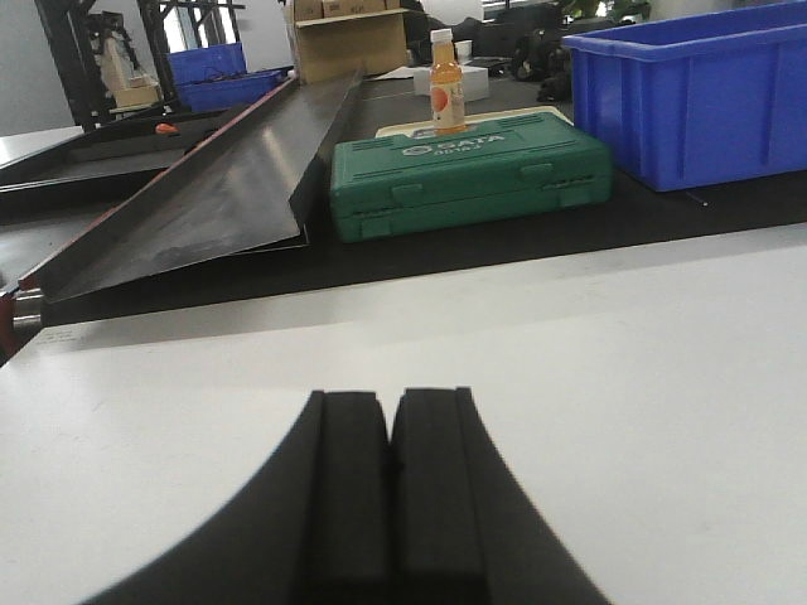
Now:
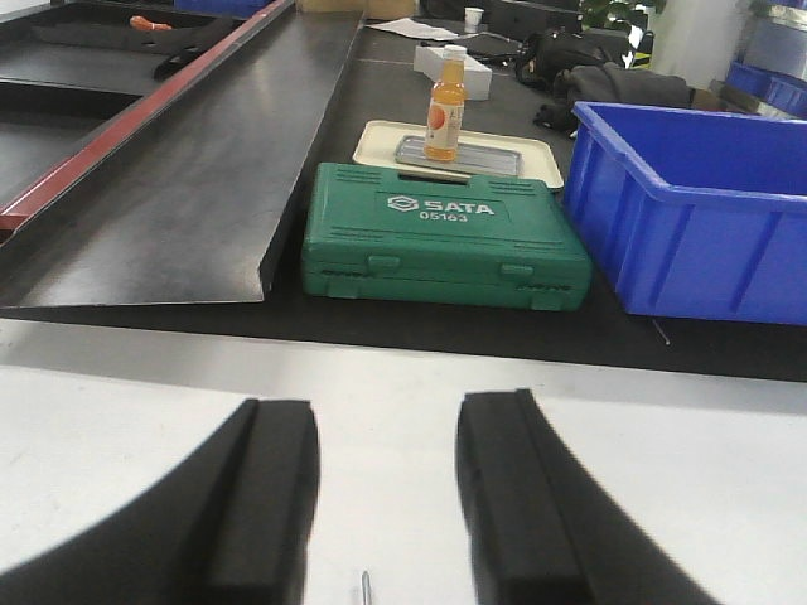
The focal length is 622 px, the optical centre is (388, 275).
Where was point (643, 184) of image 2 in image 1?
[634, 55]
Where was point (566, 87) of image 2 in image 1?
[561, 62]
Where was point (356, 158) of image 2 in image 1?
hidden
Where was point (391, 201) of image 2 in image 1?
[406, 151]
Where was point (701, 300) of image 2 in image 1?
[729, 159]
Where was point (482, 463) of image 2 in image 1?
on the gripper
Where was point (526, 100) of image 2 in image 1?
[526, 89]
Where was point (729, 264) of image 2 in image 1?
[744, 113]
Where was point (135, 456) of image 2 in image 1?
[208, 385]
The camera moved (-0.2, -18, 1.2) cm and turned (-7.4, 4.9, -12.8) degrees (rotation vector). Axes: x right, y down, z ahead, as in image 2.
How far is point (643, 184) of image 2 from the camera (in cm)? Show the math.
In image 1: (634, 55)
Lens distortion: small
Without the rotation = (634, 55) rotated by (7.4, -4.9, 12.8) degrees = (637, 26)
Disparity in y = 26 - 184 = -158 px
Pixels from centre = 26 - 275 = -249 px
Depth = (focal length × move down - pixels from centre × move ahead) / disparity = (622 × (-18) - (-249) × 1.2) / (-158) = (-11196 - (-298.8)) / (-158) = -10897.2 / (-158) = 69.0 cm
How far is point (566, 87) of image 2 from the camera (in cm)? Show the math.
In image 1: (561, 62)
Lens distortion: small
Without the rotation = (561, 62) rotated by (7.4, -4.9, 12.8) degrees = (565, 15)
Disparity in y = 15 - 87 = -72 px
Pixels from centre = 15 - 275 = -260 px
Depth = (focal length × move down - pixels from centre × move ahead) / disparity = (622 × (-18) - (-260) × 1.2) / (-72) = (-11196 - (-312)) / (-72) = -10884 / (-72) = 151.2 cm
